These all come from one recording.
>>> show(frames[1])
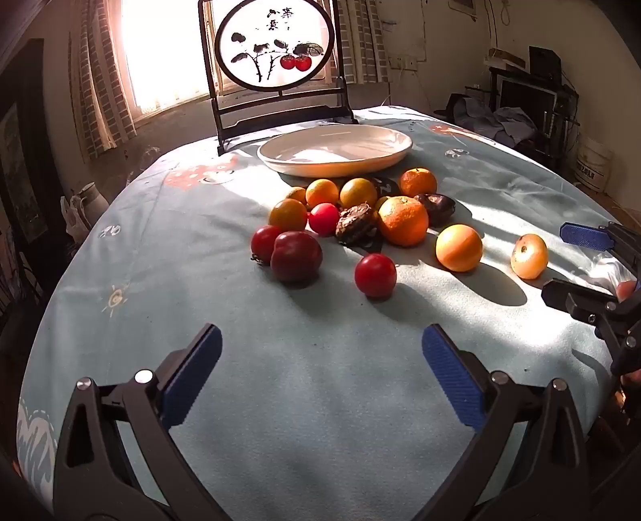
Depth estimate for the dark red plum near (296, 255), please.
I'd estimate 17.7 centimeters.

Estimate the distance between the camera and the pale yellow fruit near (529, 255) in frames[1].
Around 14.7 centimeters.

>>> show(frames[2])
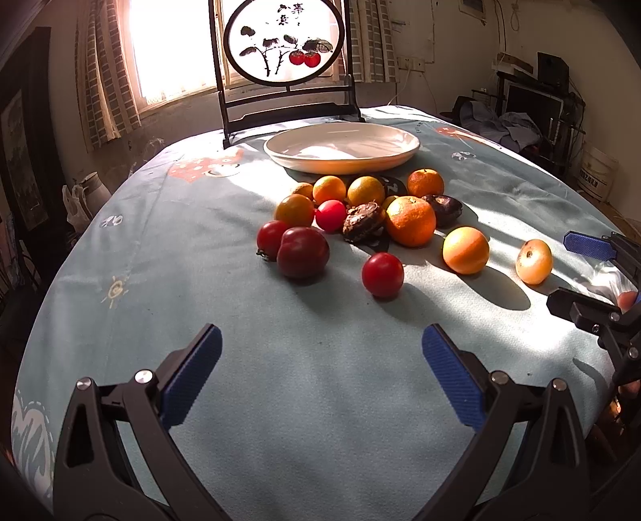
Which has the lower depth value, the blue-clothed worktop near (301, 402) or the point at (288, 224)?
The blue-clothed worktop near (301, 402) is nearer.

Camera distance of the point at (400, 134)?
Around 40.2 centimeters.

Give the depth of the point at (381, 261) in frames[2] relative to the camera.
The point at (381, 261) in frames[2] sits about 16.1 centimeters away.

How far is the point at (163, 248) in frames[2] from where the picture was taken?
About 23.1 centimeters from the camera.

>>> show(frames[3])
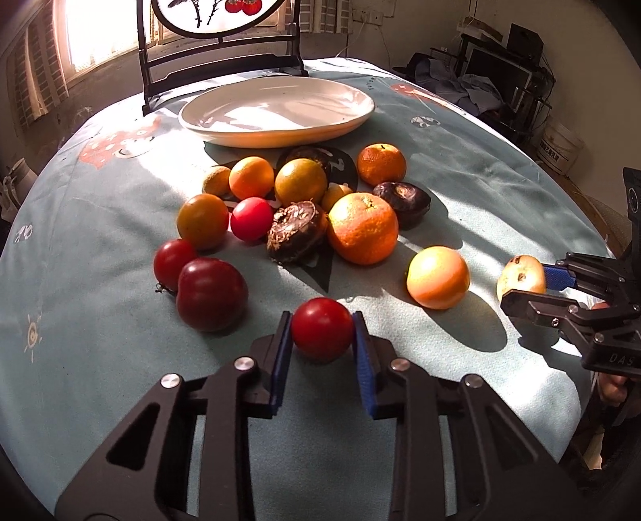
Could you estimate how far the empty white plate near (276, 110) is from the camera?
29.9 centimeters or so.

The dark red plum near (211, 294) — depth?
11.0 centimeters from the camera.

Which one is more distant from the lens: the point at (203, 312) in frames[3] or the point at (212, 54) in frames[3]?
That would be the point at (212, 54) in frames[3].

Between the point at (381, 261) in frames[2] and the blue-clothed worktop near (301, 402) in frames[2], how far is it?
Around 10.1 centimeters, point to point.

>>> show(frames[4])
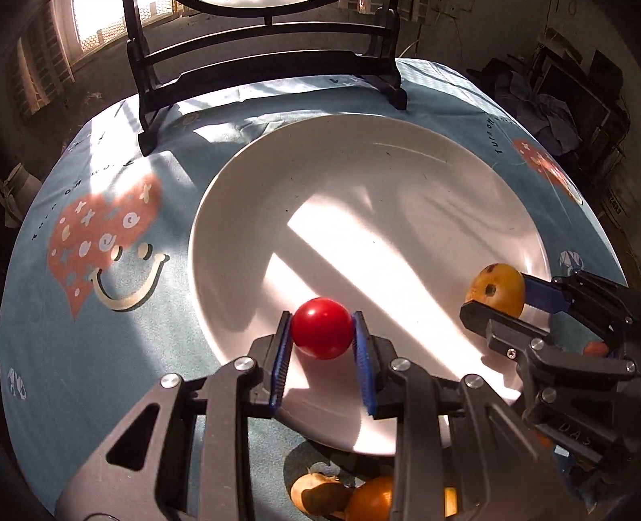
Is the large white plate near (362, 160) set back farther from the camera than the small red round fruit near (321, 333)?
Yes

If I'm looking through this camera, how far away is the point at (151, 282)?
It's roughly 14.7 centimeters from the lens.

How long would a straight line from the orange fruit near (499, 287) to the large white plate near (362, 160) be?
Around 15.3 centimeters.

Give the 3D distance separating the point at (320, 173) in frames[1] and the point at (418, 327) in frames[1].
I get 22.6 centimeters.

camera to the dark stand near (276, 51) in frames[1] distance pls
Around 44.8 centimeters.

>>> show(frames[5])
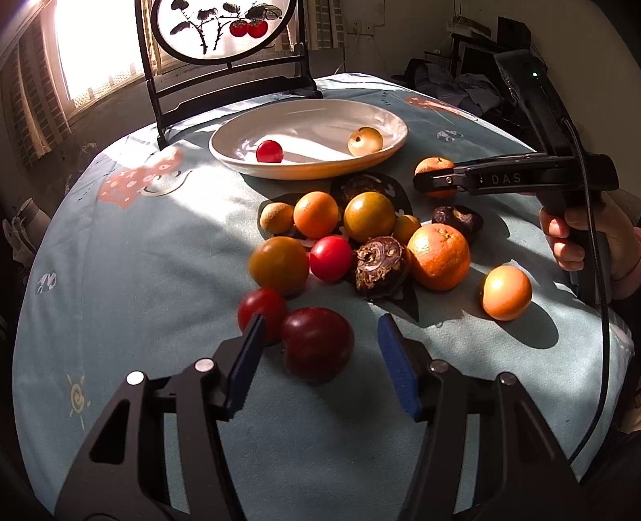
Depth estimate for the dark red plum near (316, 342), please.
Around 11.0 centimeters.

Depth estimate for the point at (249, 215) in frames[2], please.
About 26.4 centimeters from the camera.

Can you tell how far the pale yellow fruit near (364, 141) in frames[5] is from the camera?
23.8 centimeters, roughly.

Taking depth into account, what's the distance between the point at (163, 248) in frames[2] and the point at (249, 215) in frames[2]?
About 10.5 centimeters apart.

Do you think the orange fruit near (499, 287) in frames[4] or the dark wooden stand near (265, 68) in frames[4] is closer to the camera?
Going with the orange fruit.

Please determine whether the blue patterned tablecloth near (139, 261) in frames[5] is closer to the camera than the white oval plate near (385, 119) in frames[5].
Yes

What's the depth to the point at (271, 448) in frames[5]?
10.1 centimeters or so.

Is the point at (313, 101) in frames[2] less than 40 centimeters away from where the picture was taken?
No

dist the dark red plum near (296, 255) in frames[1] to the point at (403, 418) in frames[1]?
Approximately 12.7 centimeters.

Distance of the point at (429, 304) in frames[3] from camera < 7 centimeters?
No

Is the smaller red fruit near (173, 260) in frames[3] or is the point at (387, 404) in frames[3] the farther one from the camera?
Looks like the smaller red fruit near (173, 260) in frames[3].

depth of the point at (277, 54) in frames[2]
Roughly 45.3 centimeters.

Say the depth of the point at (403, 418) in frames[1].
Depth: 10.5 centimeters.

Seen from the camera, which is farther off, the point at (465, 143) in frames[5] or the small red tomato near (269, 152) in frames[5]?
The farther one is the point at (465, 143) in frames[5].

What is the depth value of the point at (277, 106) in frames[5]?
Around 35.7 centimeters.

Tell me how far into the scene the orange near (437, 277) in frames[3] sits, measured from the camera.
12.2 centimeters or so.

